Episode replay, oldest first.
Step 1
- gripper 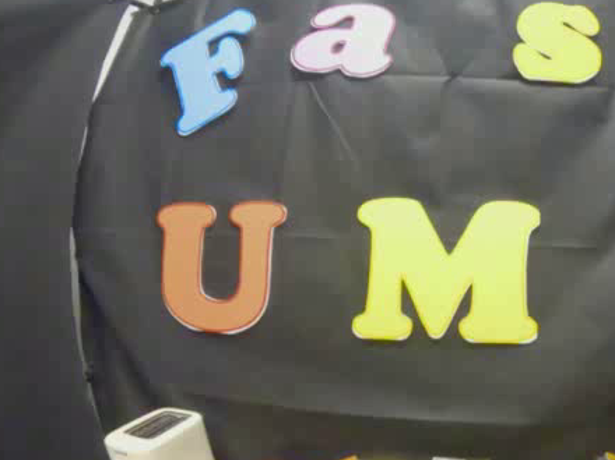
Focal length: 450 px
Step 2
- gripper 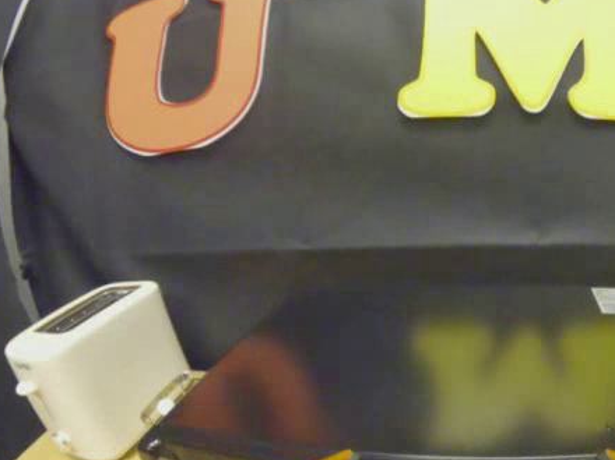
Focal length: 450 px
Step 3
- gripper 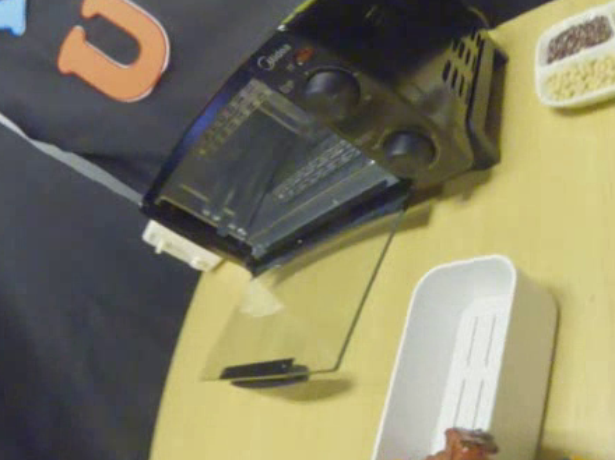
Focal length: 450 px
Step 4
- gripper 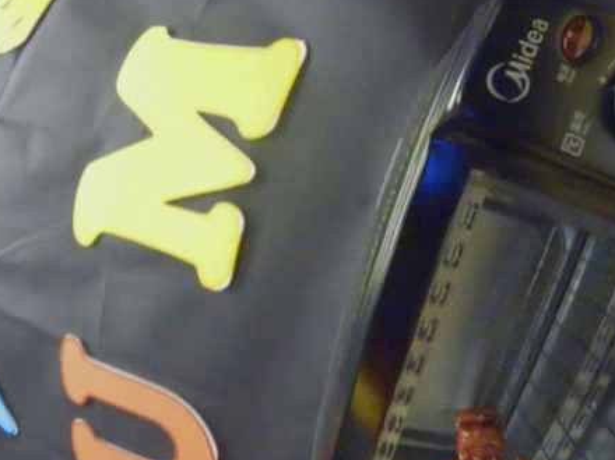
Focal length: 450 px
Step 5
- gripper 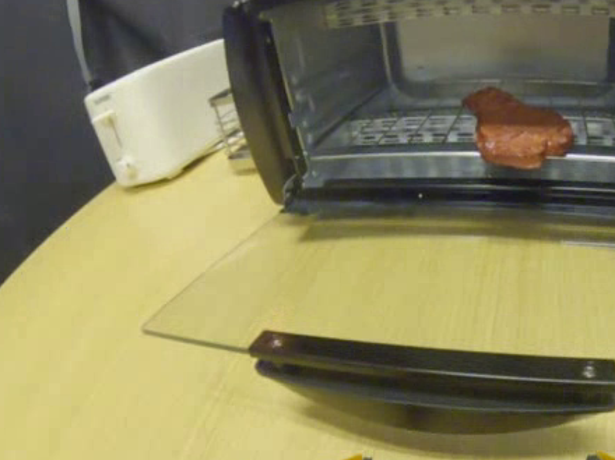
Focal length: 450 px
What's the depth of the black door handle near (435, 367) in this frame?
About 13.8 centimetres
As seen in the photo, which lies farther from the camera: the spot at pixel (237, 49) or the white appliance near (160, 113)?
The white appliance near (160, 113)
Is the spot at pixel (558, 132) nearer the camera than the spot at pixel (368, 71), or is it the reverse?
The spot at pixel (558, 132)
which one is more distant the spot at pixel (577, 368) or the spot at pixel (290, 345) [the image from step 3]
The spot at pixel (290, 345)
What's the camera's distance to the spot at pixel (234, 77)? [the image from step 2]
About 58.0 centimetres
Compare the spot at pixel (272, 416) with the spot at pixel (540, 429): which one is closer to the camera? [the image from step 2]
The spot at pixel (540, 429)
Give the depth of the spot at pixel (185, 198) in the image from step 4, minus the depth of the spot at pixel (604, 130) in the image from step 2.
15.3 centimetres
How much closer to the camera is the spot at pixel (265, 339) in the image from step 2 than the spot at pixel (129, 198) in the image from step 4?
32.8 centimetres
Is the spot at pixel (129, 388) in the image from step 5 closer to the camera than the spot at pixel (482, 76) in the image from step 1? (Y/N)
Y
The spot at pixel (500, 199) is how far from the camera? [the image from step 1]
About 79.3 centimetres
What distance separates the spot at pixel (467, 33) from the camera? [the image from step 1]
About 86.2 centimetres
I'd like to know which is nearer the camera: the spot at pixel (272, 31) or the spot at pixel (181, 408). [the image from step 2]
The spot at pixel (181, 408)
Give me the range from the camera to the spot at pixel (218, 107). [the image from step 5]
About 50.6 centimetres
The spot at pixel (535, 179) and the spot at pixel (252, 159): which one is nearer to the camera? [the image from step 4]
The spot at pixel (535, 179)
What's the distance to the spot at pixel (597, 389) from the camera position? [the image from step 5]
About 11.0 centimetres
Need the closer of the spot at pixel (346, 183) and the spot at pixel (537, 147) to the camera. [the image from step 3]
The spot at pixel (537, 147)
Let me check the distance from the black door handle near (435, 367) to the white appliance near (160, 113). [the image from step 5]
About 49.1 centimetres
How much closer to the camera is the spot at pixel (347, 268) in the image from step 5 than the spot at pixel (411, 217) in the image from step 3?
9.6 centimetres
